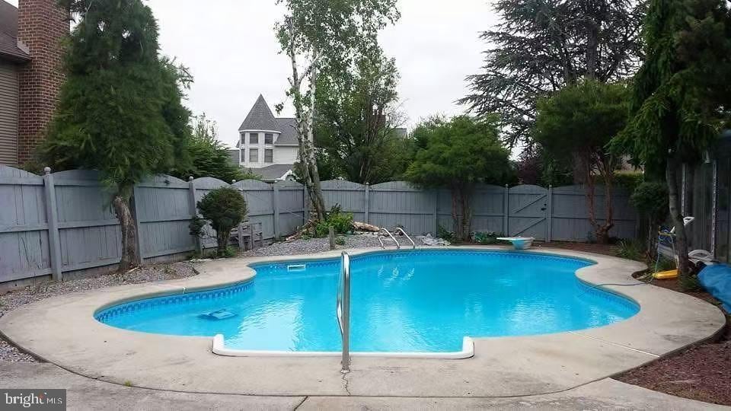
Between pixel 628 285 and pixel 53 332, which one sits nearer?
pixel 53 332

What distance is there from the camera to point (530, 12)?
21.1 m

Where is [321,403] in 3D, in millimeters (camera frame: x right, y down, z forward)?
(-326, 1477, 3859)

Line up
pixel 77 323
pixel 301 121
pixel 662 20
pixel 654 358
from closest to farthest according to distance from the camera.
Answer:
pixel 654 358
pixel 77 323
pixel 662 20
pixel 301 121

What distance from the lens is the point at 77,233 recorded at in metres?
9.46

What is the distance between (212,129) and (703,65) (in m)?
31.9

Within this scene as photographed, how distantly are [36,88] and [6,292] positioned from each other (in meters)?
5.94

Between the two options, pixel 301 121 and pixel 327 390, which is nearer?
pixel 327 390

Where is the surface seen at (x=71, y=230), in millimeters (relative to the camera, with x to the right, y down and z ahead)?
(-5293, 459, 9320)

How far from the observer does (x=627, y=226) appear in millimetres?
16625

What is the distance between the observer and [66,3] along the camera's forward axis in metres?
9.24

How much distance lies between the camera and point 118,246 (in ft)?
34.4

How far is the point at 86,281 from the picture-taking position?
29.7 ft

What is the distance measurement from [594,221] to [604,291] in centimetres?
769

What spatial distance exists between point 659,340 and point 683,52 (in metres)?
3.09

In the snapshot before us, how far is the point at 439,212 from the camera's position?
735 inches

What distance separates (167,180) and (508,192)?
11262mm

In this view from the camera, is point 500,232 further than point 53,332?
Yes

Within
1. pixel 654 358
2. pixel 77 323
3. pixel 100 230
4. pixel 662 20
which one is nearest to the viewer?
pixel 654 358

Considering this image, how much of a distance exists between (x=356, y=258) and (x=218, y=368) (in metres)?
9.80

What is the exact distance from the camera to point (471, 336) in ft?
24.2

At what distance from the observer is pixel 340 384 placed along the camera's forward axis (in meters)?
4.26

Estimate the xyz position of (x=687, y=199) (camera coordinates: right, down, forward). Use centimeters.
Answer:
(738, -15, 1188)
